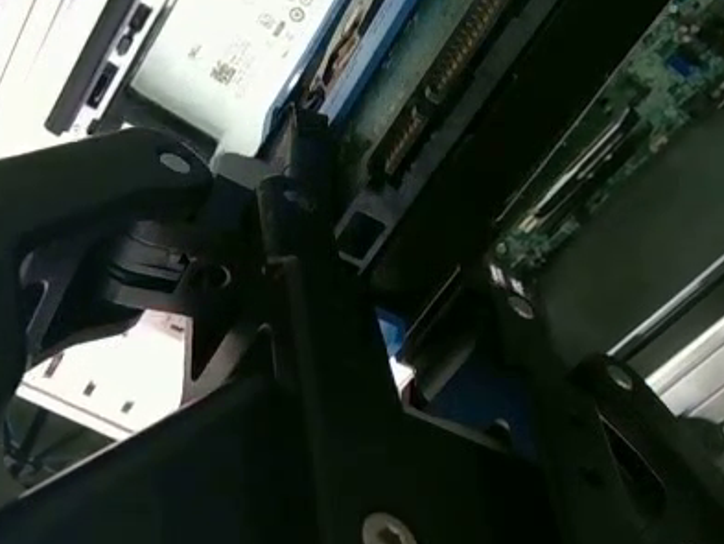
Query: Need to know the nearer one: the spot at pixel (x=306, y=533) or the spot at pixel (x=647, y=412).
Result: The spot at pixel (x=306, y=533).
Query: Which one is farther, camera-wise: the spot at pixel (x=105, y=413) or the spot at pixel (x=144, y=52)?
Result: The spot at pixel (x=105, y=413).
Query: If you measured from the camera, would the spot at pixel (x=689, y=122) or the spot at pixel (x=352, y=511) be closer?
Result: The spot at pixel (x=352, y=511).
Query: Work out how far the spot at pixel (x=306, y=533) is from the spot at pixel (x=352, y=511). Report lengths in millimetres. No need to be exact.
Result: 5 mm.
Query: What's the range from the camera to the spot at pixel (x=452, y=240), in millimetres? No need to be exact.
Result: 130 mm.
